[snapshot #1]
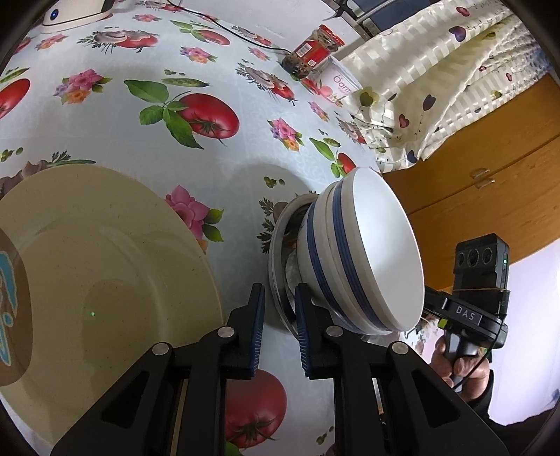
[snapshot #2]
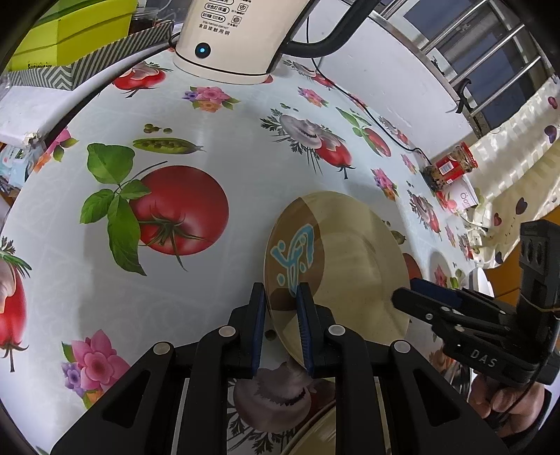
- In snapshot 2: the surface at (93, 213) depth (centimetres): 10
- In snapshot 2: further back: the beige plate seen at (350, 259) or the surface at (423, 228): surface at (423, 228)
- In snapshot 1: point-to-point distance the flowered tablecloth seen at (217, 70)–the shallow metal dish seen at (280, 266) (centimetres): 26
